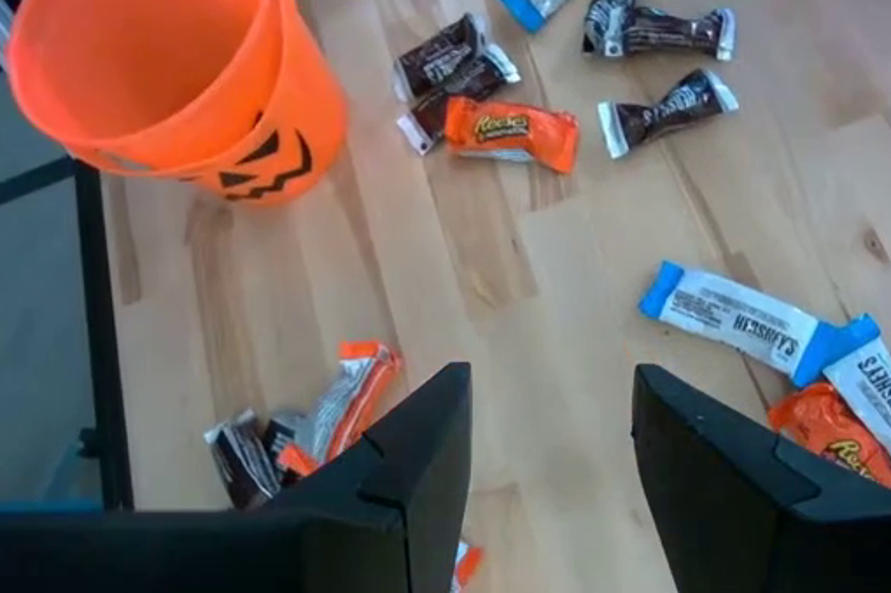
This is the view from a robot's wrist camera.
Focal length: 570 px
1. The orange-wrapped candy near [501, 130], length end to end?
about 0.078 m
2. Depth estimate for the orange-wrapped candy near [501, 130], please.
about 0.329 m
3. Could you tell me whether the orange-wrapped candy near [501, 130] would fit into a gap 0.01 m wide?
no
